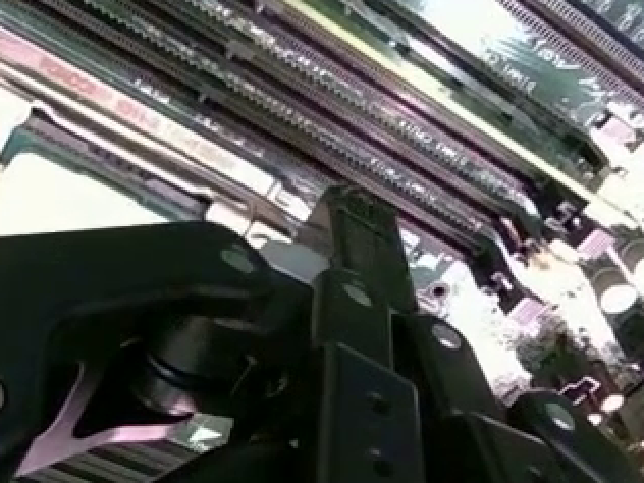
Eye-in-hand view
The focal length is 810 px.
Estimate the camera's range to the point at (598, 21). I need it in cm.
It's about 15.1 centimeters away.

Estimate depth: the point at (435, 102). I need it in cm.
I'd estimate 16.3 centimeters.

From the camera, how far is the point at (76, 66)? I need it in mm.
I'd estimate 151 millimeters.

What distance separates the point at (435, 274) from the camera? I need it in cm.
Maybe 18.9 centimeters.

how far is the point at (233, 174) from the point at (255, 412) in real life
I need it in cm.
I'd say 6.8 centimeters.

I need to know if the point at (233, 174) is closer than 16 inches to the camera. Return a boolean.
True

